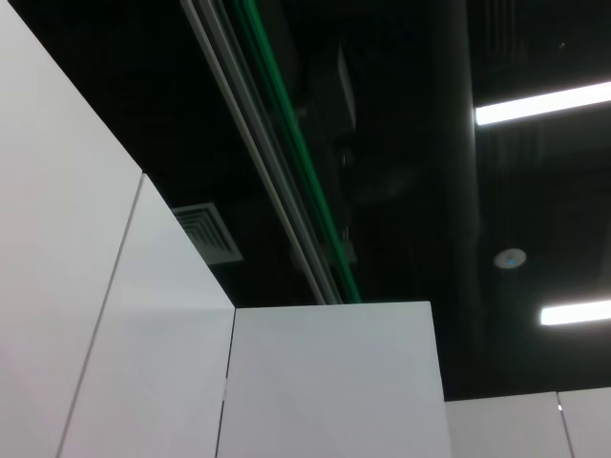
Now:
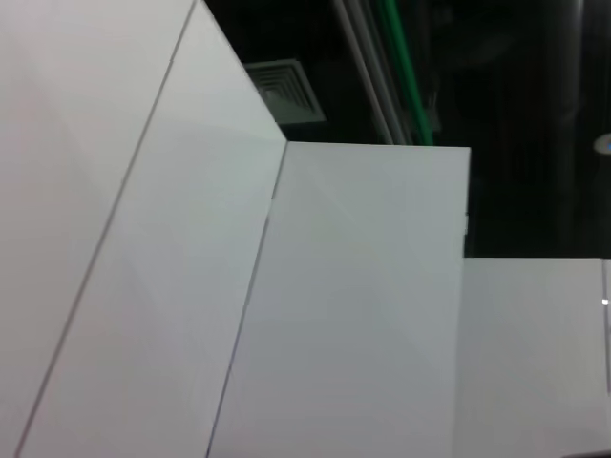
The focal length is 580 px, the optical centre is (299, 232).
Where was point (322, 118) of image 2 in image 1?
[239, 257]
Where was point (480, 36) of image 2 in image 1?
[385, 173]
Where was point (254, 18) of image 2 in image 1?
[166, 167]
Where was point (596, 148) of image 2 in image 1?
[496, 264]
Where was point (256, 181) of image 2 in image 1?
[209, 362]
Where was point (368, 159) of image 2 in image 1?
[326, 322]
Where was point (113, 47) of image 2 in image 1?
[56, 246]
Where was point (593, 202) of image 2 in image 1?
[500, 315]
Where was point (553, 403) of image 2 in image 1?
out of view
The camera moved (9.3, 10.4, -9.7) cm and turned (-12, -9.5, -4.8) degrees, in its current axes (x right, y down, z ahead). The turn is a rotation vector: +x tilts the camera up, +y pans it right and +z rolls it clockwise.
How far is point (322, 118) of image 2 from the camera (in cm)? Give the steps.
In image 1: (239, 257)
Lens distortion: small
Corrected for the turn = (239, 257) rotated by (12, 9.5, 4.8) degrees = (339, 133)
Disparity in x = 339 − 322 = 17 px
Pixels from centre = 339 − 299 = 40 px
Depth = (focal length × move right − pixels from centre × move ahead) / disparity = (580 × 9.3 − 40 × (-9.7)) / 17 = (5394 − (-388)) / 17 = 5782 / 17 = 340.1 cm
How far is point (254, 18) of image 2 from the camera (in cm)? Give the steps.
In image 1: (166, 167)
Lens distortion: small
Corrected for the turn = (166, 167) rotated by (12, 9.5, 4.8) degrees = (272, 35)
Disparity in x = 272 − 254 = 18 px
Pixels from centre = 272 − 299 = -27 px
Depth = (focal length × move right − pixels from centre × move ahead) / disparity = (580 × 9.3 − (-27) × (-9.7)) / 18 = (5394 − 261.9) / 18 = 5132.1 / 18 = 285.1 cm
